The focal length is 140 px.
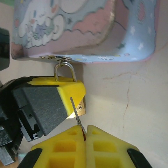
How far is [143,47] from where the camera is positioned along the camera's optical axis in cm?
10.9

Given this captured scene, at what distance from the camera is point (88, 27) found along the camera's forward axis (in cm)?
8.5

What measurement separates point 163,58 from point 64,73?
0.145 meters

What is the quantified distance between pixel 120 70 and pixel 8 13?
506 mm

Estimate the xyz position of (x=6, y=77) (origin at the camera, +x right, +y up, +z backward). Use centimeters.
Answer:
(-25.9, 2.3, -45.4)

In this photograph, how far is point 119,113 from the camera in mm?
151

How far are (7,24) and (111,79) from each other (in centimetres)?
48.6

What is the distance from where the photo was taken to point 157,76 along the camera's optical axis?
0.408 ft

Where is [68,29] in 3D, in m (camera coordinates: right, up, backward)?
(-0.011, 0.039, -0.099)

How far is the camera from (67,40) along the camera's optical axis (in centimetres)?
10.0

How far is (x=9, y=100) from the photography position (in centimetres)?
13.5

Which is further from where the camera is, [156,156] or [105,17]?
[156,156]

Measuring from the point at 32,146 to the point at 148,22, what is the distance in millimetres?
310

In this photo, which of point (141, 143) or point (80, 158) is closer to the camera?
point (80, 158)

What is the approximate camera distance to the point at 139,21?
9.4cm

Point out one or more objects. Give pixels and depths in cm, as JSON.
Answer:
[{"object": "shackle", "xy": [56, 69], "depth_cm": 16.0}]

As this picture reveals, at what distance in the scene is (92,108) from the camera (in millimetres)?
178

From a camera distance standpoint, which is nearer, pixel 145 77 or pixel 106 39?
pixel 106 39
